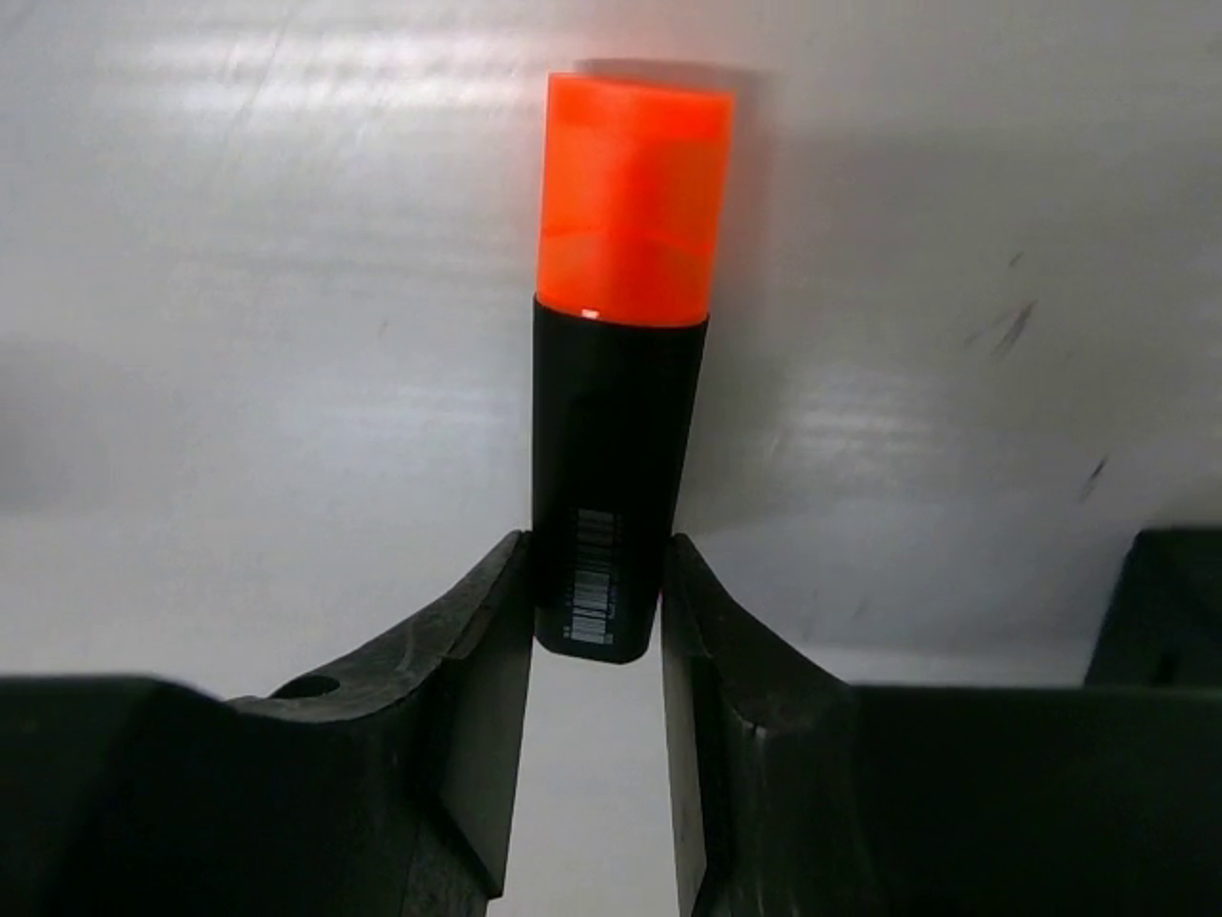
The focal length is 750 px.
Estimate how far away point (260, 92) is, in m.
0.115
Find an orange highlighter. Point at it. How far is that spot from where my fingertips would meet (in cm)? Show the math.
Where the fingertips would meet: at (598, 549), depth ≈ 14.9 cm
Orange highlighter: at (638, 153), depth ≈ 10.0 cm
Forward = object depth − fingertip depth = 10.0 − 14.9 = -4.9 cm
Right of the fingertips ≈ 0.7 cm
Down from the fingertips ≈ -5.9 cm
Straight-line distance = √(forward² + right² + down²) = √((-4.9)² + 0.7² + (-5.9)²) = 7.7 cm
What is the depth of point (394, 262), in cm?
12.8
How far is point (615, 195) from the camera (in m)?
0.103
